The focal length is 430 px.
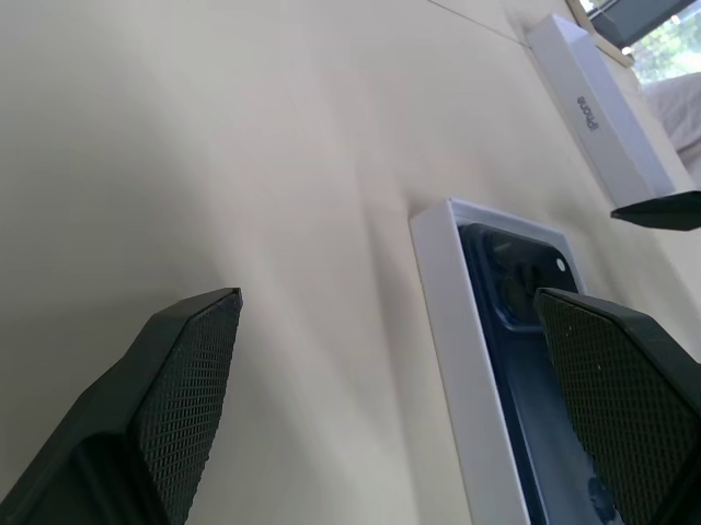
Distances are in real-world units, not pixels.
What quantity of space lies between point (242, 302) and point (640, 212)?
23.3 cm

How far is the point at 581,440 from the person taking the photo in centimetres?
8.2

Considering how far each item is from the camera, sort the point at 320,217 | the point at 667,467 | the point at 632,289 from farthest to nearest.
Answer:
the point at 632,289
the point at 320,217
the point at 667,467

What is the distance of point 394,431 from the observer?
0.405ft

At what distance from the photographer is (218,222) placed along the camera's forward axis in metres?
0.11

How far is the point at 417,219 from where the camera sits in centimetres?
15.9

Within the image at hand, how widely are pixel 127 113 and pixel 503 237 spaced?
0.438ft

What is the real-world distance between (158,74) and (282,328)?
0.253ft

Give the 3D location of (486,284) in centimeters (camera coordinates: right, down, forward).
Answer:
(4.8, 0.6, 15.2)

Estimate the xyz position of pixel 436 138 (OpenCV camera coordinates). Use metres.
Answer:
(0.039, -0.059, 0.196)

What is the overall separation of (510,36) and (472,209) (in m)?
0.26

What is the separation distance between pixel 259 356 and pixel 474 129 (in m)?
0.18

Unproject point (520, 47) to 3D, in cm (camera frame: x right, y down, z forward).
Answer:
(13.7, -17.6, 34.0)

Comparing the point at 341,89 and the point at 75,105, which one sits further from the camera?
the point at 341,89

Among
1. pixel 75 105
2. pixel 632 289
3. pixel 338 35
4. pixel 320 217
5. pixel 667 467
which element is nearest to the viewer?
pixel 667 467

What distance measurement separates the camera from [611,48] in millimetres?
509

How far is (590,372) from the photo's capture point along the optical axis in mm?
79

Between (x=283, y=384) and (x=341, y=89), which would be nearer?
(x=283, y=384)

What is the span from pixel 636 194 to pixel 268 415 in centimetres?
34.4

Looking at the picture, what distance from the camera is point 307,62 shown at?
158mm

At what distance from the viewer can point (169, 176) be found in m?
0.11

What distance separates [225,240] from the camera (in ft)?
0.36

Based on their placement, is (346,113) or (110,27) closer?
(110,27)
